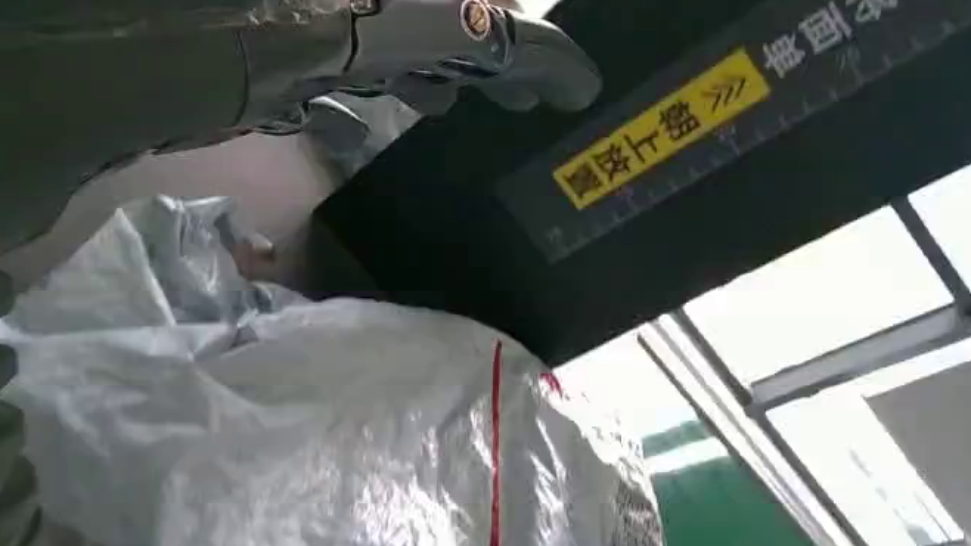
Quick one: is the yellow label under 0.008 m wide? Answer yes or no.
no

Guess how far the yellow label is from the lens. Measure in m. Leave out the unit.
0.236

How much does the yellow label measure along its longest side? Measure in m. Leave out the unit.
0.085

